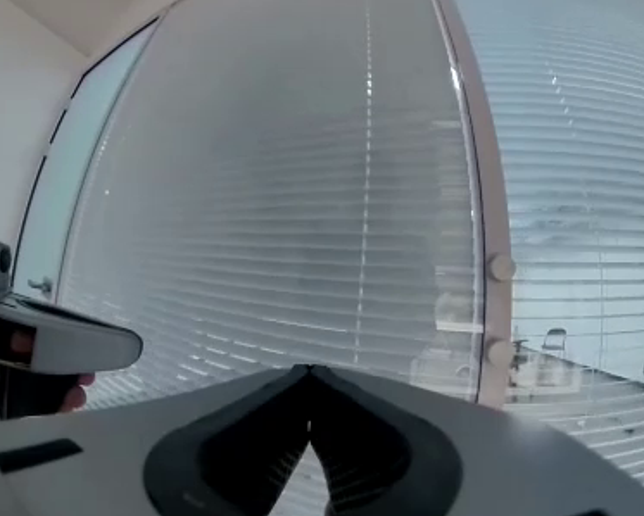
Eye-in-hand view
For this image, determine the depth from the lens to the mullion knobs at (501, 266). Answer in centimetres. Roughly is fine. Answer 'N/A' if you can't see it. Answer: Around 28cm.
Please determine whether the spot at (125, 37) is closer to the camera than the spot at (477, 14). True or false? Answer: False.
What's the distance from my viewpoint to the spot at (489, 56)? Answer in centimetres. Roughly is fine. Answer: Around 33cm.
